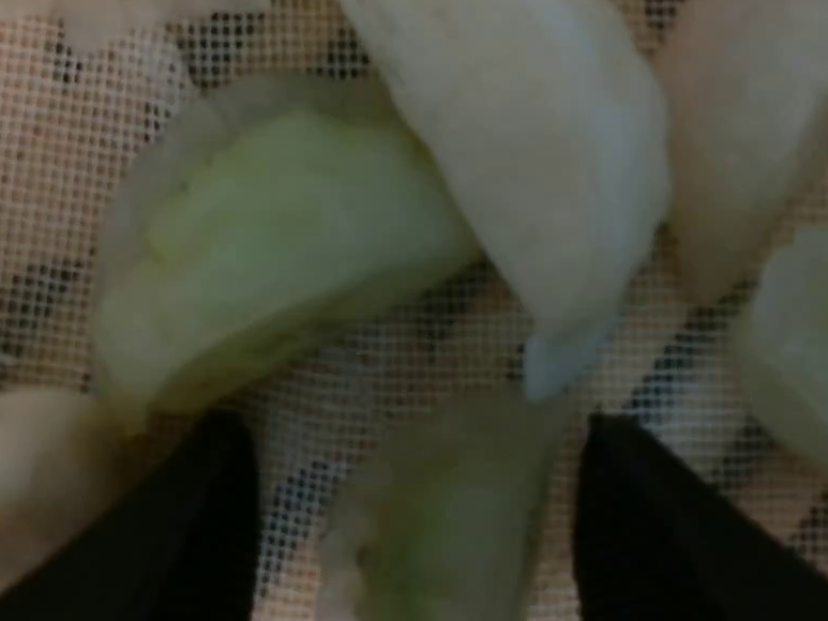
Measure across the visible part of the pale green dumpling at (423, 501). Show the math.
Real span ≈ 2.3 cm
Edge pixels: (343, 486), (539, 525)
Span in pixels = √((539 - 343)² + (525 - 486)²) = 200 px
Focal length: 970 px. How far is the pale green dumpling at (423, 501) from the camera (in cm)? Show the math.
Distance from the camera = focal length × real span / span in pixels = 970 × 2.3 / 200 = 11.2 cm
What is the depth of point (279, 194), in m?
0.097
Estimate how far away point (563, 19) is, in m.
0.097
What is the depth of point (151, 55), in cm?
11.3
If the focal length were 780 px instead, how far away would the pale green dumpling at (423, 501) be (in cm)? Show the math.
Distance from the camera = focal length × real span / span in pixels = 780 × 2.3 / 200 = 9.0 cm
